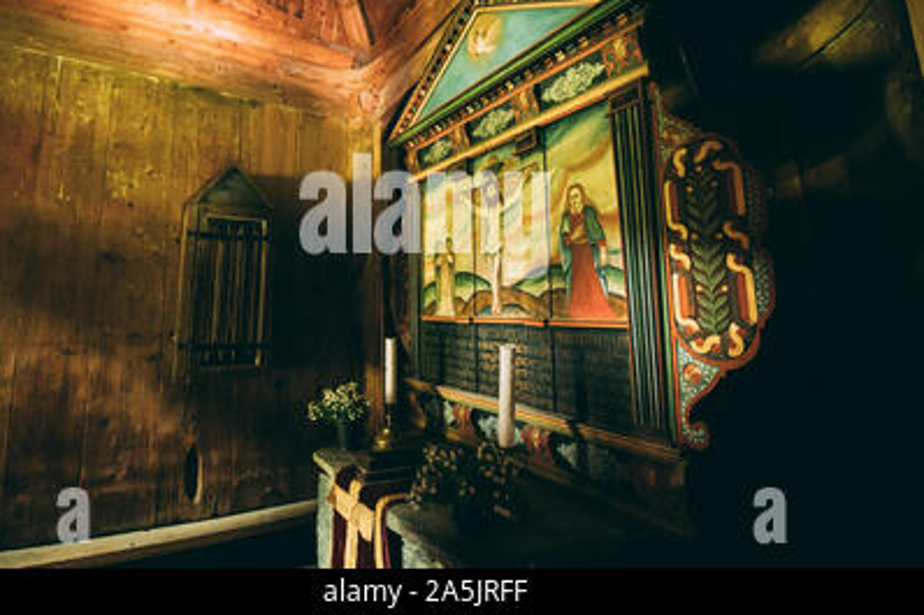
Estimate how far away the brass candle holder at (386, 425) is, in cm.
287.1
